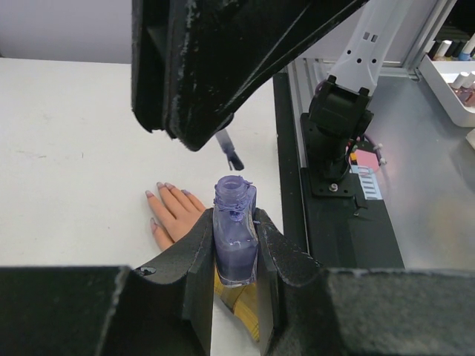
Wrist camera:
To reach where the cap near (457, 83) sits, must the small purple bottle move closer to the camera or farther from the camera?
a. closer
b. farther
b.
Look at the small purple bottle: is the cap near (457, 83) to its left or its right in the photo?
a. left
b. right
b.
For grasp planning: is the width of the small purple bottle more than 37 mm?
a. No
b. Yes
a.
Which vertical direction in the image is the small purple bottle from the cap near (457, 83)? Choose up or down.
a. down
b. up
a.
